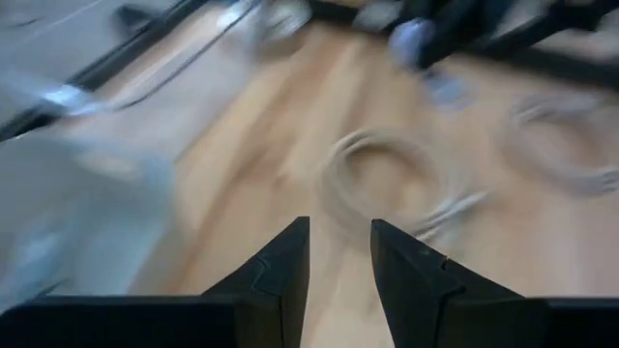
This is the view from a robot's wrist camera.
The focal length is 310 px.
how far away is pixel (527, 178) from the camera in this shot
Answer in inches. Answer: 14.0 in.
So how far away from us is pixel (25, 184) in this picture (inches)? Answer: I'd estimate 10.0 in.
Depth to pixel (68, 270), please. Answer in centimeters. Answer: Looks like 25.4 cm.
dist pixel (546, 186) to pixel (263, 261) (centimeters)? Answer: Around 39.3 cm, point to point.
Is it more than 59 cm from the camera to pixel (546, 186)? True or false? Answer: False
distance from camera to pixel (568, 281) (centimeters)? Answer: Depth: 28.4 cm.
